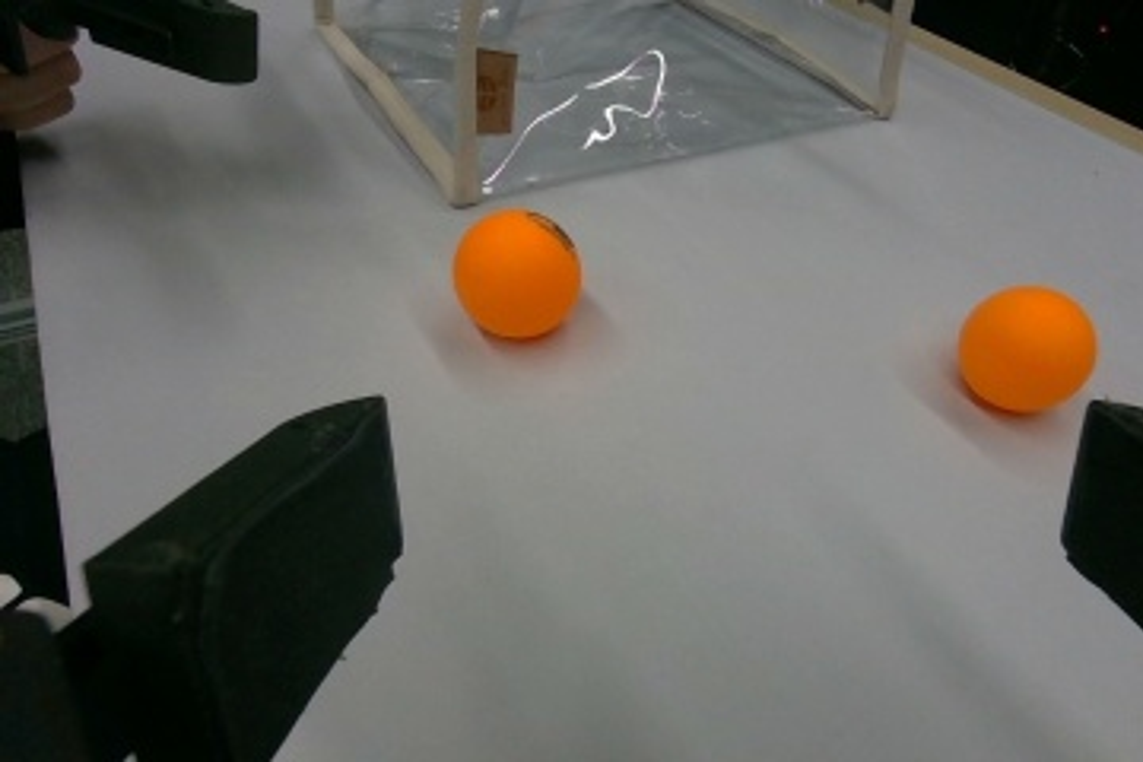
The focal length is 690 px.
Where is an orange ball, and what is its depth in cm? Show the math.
Pixel: (515, 261)
Endpoints: (517, 211), (517, 338)
Apparent span = 338 - 211 = 127 px
Real span ≈ 3.9 cm
Depth = focal length · real span / apparent span = 690 · 3.9 / 127 = 21.2 cm
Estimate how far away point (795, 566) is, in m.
0.18
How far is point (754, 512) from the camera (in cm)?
18.8
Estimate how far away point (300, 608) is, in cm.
6.5
